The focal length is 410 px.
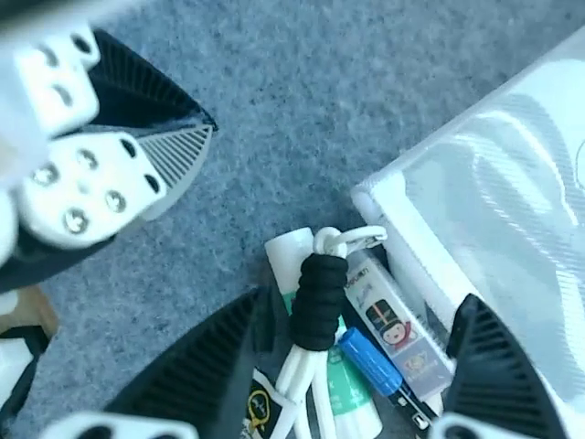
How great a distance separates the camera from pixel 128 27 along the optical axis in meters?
0.183

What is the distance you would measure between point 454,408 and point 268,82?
147 mm

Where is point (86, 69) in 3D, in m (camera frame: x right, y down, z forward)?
(-0.051, -0.036, 0.098)

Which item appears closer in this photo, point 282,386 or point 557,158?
point 282,386

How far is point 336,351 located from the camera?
0.155 metres

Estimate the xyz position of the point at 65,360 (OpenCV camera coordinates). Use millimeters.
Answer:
(-93, 55, 161)

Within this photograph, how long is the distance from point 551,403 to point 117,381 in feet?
0.488

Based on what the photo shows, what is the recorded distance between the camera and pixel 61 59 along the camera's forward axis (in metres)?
0.087

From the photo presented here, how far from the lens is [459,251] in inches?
6.77

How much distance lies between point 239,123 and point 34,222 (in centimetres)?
11.3

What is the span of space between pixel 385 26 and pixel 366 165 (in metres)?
0.066

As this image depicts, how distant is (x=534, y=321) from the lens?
0.170 m

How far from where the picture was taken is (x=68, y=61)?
8.9 centimetres

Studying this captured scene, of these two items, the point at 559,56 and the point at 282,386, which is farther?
the point at 559,56

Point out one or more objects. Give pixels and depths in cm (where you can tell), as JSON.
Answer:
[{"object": "white cord", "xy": [291, 383]}, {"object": "blue pen", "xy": [370, 360], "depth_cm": 15.0}, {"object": "small flat packet", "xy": [390, 321], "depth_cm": 15.5}, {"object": "black grip", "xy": [319, 287], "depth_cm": 13.6}, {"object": "white tube", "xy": [285, 251], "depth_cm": 15.5}]

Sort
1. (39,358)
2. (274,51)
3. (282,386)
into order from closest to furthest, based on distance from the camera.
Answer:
(282,386), (39,358), (274,51)

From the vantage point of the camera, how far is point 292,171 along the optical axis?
0.176 metres

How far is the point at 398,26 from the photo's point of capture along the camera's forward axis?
0.188 meters
